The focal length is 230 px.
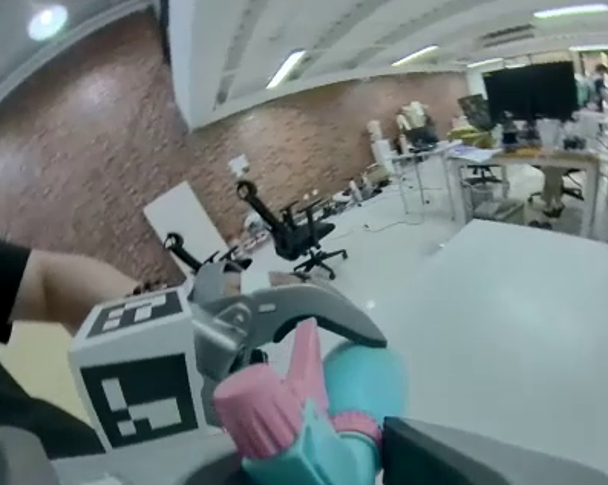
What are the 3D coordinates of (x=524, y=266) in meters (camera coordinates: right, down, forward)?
(0.434, 0.024, 0.337)

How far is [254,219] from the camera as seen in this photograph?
14.497ft

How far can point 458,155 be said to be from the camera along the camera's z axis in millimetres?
1390

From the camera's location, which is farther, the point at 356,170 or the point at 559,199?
the point at 356,170

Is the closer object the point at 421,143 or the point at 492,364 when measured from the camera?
the point at 492,364

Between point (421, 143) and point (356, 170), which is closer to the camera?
point (421, 143)

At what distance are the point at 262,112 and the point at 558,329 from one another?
16.774 ft

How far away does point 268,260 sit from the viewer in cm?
356.5

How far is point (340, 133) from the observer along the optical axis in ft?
16.56

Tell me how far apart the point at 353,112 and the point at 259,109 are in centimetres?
202.9

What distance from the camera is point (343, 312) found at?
0.16 meters

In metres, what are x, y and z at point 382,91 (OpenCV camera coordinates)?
(1.696, -3.773, 5.223)

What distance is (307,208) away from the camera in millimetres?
2028

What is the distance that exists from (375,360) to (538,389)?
9.93 inches

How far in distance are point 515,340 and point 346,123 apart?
561.4 cm

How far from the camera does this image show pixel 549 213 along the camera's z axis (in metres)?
1.48

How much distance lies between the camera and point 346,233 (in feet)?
10.04

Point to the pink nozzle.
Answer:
[247,412]
